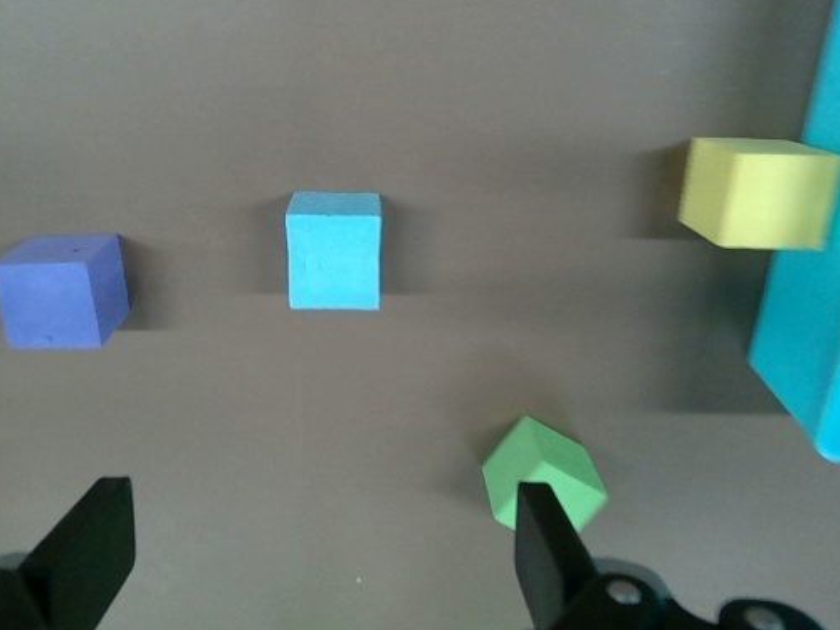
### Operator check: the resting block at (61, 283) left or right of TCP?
left

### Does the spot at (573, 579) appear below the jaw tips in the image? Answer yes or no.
yes

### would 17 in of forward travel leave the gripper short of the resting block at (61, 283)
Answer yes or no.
no

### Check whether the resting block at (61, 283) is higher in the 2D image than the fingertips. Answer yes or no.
yes

